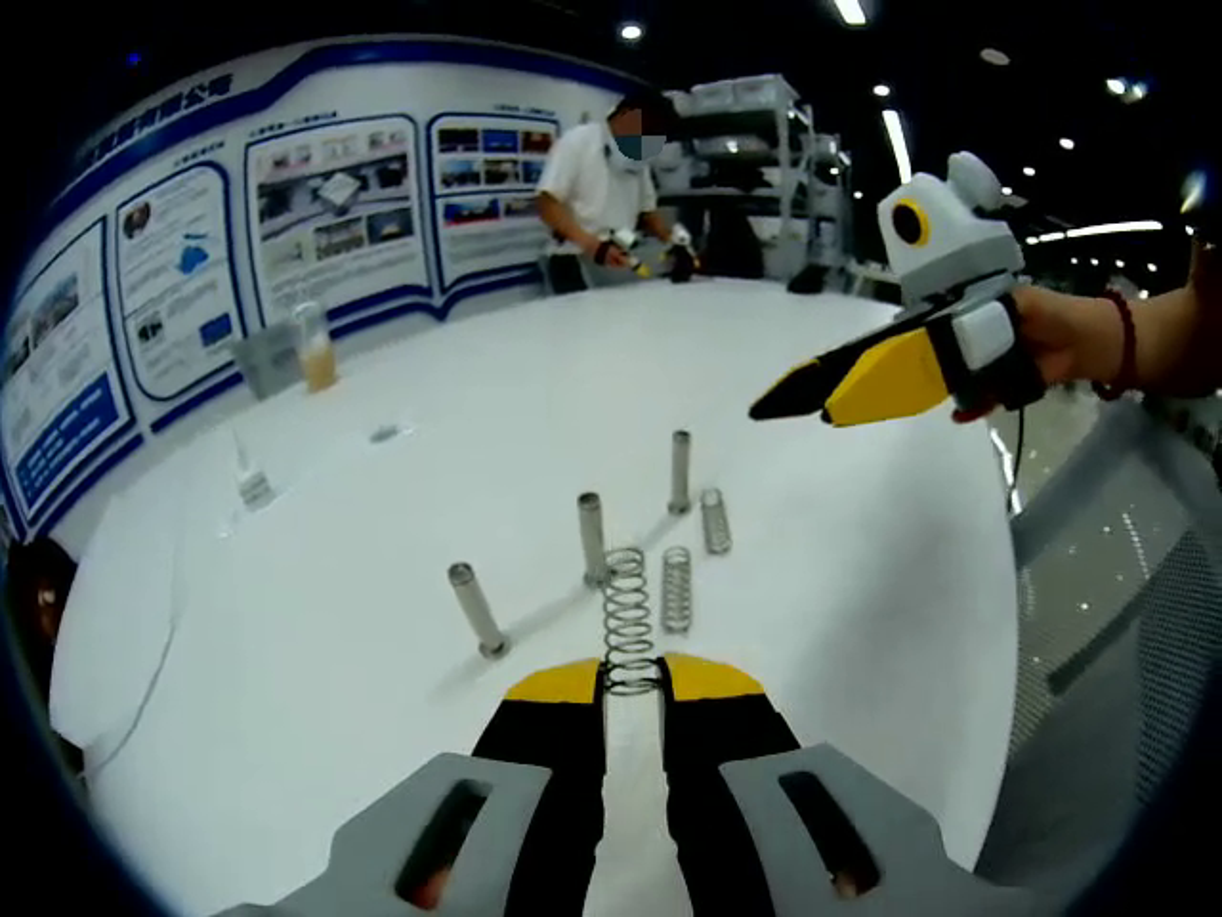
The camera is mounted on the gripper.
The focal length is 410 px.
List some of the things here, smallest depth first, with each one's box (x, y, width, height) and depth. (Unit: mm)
1. metal rod: [449, 562, 61, 97], 160 mm
2. metal rod: [579, 493, 28, 95], 200 mm
3. metal rod: [668, 430, 23, 86], 273 mm
4. clear plastic bottle: [294, 302, 44, 92], 584 mm

